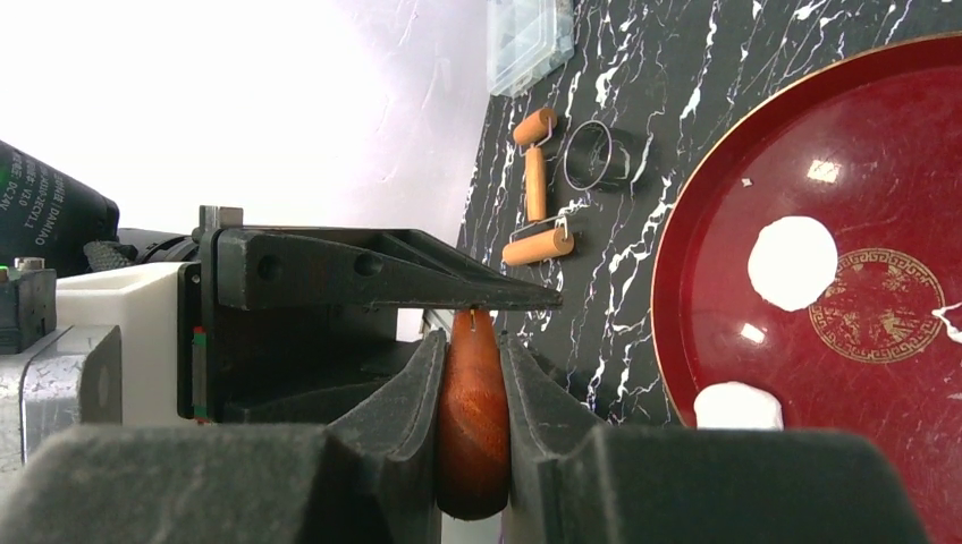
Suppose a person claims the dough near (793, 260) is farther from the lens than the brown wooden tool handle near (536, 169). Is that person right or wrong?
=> wrong
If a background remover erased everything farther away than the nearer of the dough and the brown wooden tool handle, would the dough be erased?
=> no
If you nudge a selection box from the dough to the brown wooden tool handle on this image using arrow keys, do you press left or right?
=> left
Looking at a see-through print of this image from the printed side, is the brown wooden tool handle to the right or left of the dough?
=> left
